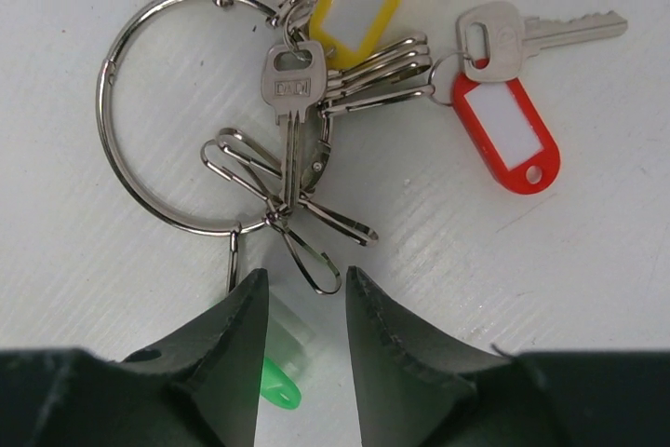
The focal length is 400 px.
A list of the two items meant to run from right to left was accidentally written left to right. Which item heads that mistaken list, the plain silver key near 293,88 or the red-tagged key near 507,129?
Answer: the plain silver key
If you rotated this photo by 180 degrees, would the yellow tag near 348,22 be the lower of the two, compared with the red-tagged key near 507,129?
Answer: yes
If this photo were printed on clear film and viewed from the back, would the red-tagged key near 507,129 be on the right or left of the yellow tag near 348,22?
Answer: left
